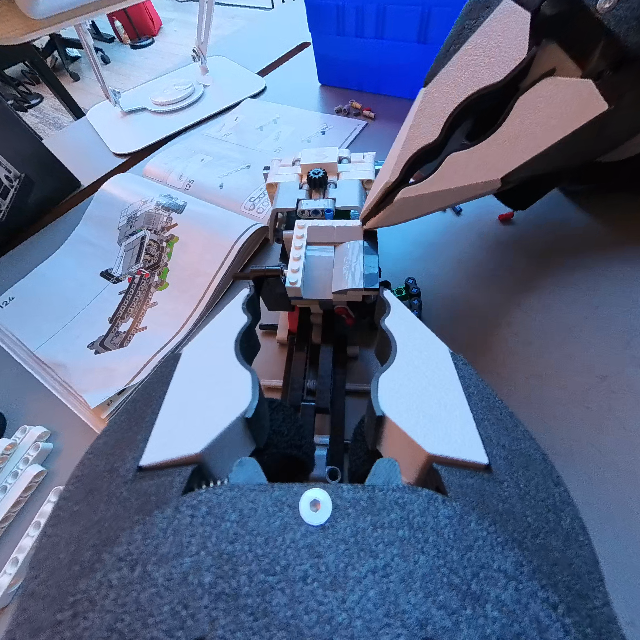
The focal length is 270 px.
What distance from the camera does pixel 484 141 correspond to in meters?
0.12

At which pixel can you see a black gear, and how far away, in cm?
(315, 174), 16.2 cm

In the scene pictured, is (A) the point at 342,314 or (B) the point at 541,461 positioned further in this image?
(A) the point at 342,314

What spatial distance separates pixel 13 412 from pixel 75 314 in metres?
0.08

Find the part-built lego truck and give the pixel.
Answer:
(327, 263)

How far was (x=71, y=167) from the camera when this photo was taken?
327mm

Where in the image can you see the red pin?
(505, 216)

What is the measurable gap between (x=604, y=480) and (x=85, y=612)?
8.19 inches

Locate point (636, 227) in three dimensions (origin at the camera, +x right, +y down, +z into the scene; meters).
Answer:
(0.242, -0.071, 0.205)

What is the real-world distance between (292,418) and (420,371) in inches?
2.22

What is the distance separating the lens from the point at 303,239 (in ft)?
0.49

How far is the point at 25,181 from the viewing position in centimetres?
26.6

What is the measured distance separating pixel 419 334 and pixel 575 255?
0.19 m

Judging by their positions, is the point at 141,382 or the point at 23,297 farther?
the point at 23,297

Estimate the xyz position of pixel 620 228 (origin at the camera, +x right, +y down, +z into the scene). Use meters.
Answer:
(0.231, -0.071, 0.207)

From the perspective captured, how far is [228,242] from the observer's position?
21.6 cm

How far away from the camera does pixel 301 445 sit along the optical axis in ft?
0.35

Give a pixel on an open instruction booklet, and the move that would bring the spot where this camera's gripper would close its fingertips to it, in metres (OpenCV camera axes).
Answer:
(138,263), offset (-0.156, -0.034, 0.078)

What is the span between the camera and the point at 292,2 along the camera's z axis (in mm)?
526

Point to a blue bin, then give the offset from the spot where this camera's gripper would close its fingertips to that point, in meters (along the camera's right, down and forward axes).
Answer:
(374,45), offset (0.059, -0.286, 0.141)

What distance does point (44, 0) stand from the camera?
0.21 metres
